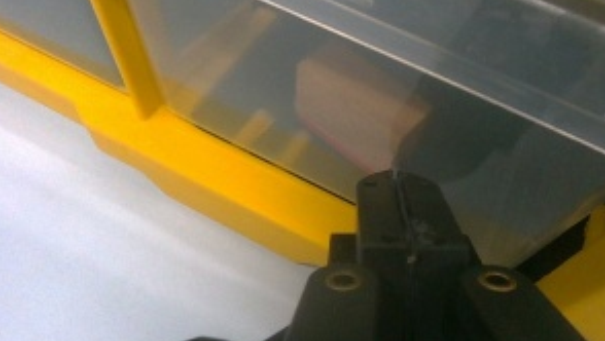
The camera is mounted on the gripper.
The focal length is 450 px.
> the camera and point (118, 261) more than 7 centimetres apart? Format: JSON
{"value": true}
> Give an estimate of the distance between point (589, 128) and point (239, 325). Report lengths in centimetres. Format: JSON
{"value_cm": 10.5}
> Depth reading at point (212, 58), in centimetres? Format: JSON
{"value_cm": 10.8}
